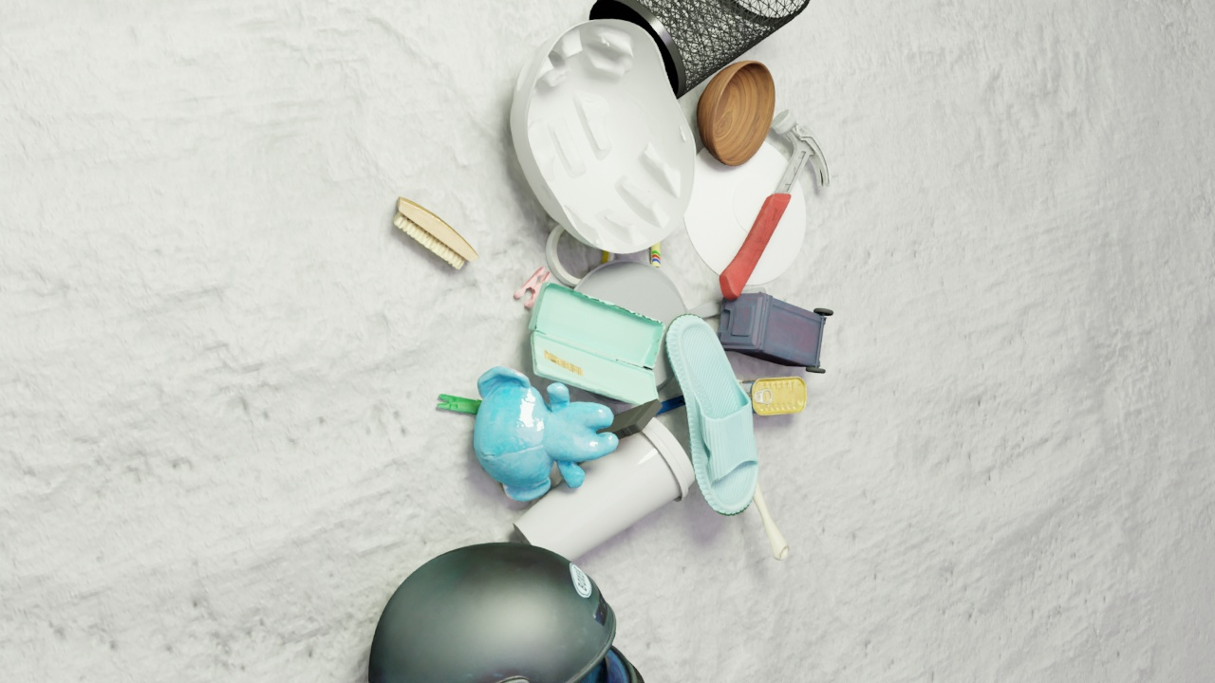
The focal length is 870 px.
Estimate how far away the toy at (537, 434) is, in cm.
106.7
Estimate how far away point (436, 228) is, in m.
1.05
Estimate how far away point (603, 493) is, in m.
1.05
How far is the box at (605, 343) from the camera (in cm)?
110.9
